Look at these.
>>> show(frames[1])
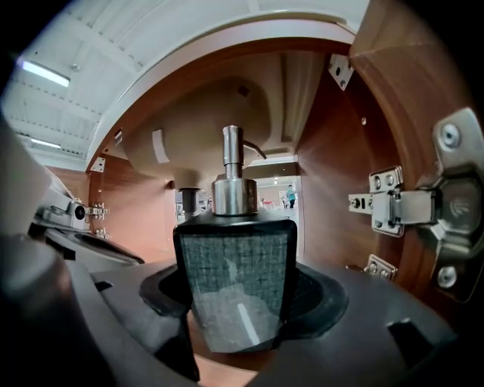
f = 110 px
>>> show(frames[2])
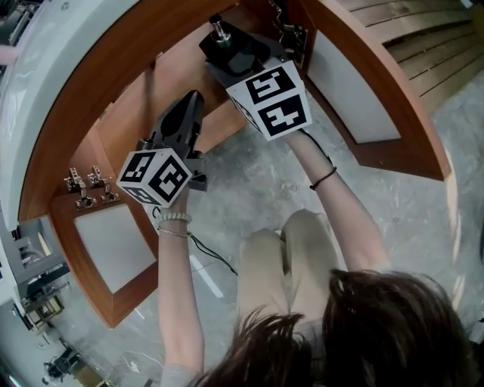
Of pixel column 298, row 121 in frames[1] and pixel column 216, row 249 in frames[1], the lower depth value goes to pixel column 216, row 249 in frames[1].
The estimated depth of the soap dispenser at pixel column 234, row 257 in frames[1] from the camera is 6.0 centimetres.
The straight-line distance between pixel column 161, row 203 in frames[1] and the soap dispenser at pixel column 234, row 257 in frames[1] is 50.9 centimetres.
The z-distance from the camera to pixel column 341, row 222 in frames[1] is 12.4 centimetres.
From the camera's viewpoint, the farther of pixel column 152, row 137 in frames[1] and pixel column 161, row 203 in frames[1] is pixel column 161, row 203 in frames[1].
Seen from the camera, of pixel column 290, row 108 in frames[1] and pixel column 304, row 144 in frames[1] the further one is pixel column 304, row 144 in frames[1].
